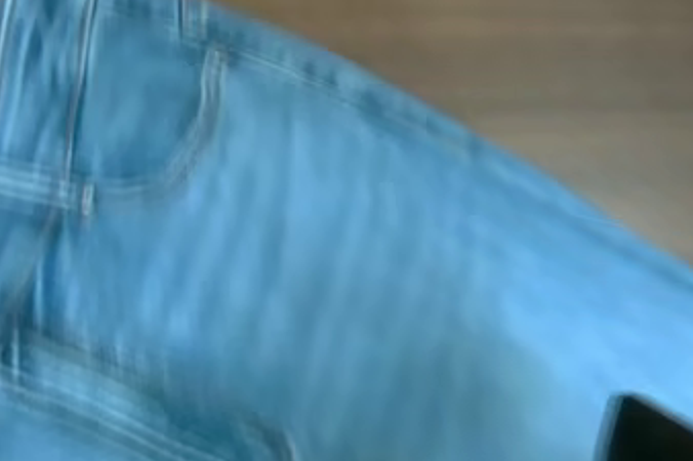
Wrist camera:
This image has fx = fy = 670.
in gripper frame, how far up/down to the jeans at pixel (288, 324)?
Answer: down 13.1 cm
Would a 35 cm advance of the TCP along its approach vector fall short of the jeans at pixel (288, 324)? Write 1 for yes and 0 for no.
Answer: 0
